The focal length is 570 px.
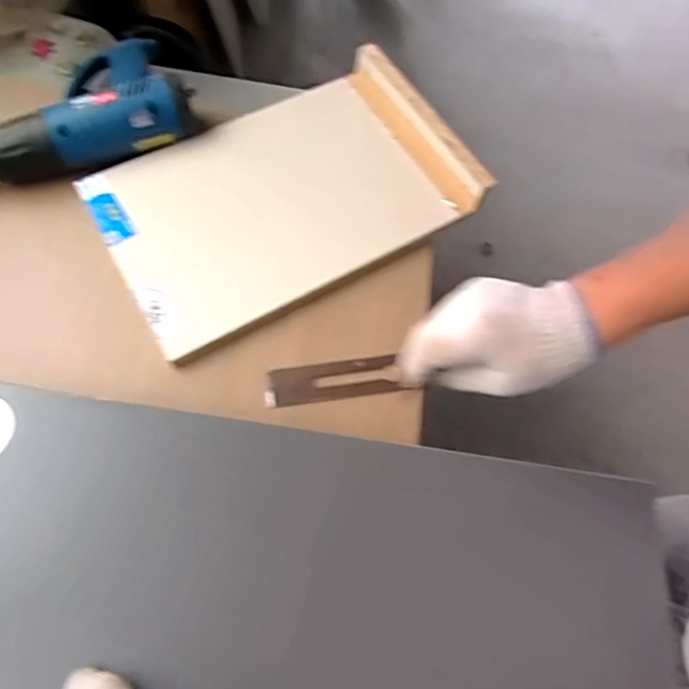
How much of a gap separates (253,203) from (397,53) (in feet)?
5.242

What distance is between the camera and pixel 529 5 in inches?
77.22

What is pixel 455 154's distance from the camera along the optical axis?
0.626m

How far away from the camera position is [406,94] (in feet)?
2.139

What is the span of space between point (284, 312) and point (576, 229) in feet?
5.357

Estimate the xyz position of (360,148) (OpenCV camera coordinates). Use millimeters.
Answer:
(18, -235, 673)

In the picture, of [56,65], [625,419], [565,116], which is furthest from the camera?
[565,116]

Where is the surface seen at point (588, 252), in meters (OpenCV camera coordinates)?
(0.824, -0.316, 1.968)

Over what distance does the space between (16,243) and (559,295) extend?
1.762 feet

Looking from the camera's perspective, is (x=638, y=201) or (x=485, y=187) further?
(x=638, y=201)

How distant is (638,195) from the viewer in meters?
1.850

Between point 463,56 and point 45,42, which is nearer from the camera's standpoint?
point 45,42

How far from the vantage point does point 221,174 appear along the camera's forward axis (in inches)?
24.39

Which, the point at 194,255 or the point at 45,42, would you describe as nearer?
the point at 194,255

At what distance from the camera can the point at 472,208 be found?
63.6cm

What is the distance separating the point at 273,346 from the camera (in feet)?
1.851

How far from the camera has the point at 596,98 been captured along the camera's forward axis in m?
1.760

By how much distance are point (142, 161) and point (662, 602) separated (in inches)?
25.95

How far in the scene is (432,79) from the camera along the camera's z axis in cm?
194.5

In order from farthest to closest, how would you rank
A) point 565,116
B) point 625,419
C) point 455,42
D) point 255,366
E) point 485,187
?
1. point 455,42
2. point 565,116
3. point 625,419
4. point 485,187
5. point 255,366

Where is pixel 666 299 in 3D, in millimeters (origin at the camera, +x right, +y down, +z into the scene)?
(230, -33, 422)

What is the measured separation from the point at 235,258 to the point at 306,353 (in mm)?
128

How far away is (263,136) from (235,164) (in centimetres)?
5.6
